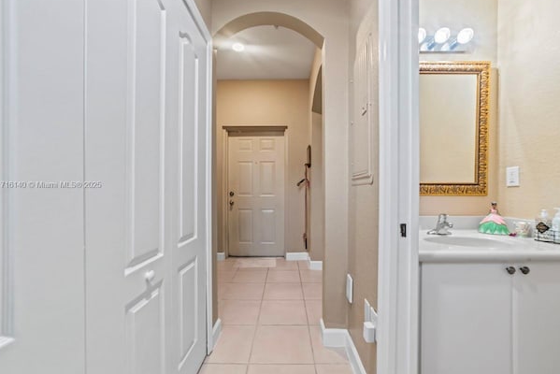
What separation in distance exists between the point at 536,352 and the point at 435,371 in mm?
433

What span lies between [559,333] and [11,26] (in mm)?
2009

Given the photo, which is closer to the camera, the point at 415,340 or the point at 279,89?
the point at 415,340

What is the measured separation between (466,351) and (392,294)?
0.42m

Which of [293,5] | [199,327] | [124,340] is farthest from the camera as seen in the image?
[293,5]

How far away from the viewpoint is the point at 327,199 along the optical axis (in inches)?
77.9

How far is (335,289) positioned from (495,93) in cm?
172

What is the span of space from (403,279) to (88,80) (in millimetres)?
1265

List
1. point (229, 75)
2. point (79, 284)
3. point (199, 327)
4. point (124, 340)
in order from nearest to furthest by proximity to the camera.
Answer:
point (79, 284) < point (124, 340) < point (199, 327) < point (229, 75)

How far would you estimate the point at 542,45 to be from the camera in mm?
1468

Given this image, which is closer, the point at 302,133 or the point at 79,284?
the point at 79,284

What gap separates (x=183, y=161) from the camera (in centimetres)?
144

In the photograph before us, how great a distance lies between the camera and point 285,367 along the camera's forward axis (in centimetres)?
169

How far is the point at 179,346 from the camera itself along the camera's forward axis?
53.0 inches

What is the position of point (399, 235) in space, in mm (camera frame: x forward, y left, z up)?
(1093, -494, -198)

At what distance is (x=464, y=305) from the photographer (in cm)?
113

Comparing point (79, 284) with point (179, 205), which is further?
point (179, 205)

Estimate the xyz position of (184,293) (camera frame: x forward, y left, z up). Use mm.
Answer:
(1438, 508, -567)

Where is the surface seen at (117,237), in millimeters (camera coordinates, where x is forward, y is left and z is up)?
(847, 509, -160)

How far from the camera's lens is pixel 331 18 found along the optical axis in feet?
6.52

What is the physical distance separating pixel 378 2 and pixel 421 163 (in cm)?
100

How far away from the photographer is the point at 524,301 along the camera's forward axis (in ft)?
3.67

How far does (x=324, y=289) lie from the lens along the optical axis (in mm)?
1998
